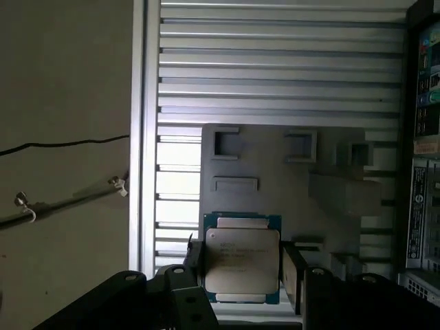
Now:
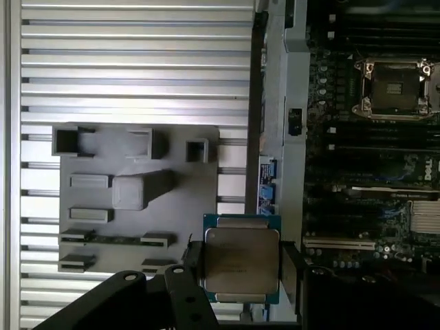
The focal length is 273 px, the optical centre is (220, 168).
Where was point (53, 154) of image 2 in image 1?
[212, 156]
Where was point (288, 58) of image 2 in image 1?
out of view
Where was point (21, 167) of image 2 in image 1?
[156, 170]
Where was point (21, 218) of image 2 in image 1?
[155, 223]
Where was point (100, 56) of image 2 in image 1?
[242, 55]
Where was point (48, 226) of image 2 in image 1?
[180, 231]
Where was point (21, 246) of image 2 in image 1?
[155, 251]
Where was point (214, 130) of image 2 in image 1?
[361, 132]
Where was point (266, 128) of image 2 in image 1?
out of view
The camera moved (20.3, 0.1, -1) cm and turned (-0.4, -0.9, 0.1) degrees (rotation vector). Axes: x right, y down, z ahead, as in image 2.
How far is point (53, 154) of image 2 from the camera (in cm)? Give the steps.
In image 1: (212, 156)
Lens distortion: small
Without the rotation = (212, 156) rotated by (0.4, 0.9, -0.1) degrees = (216, 154)
Shift in x = 216 - 53 = 163 px
Pixels from centre = 216 - 220 = -4 px
Depth = (focal length * move right - pixels from centre * move ahead) / shift = (273 * 20.3 - (-4) * (-1)) / 163 = (5541.9 - 4) / 163 = 5537.9 / 163 = 34.0 cm
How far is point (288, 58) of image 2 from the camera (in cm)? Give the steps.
In image 1: out of view, so can't triangulate
Depth: about 19.4 cm
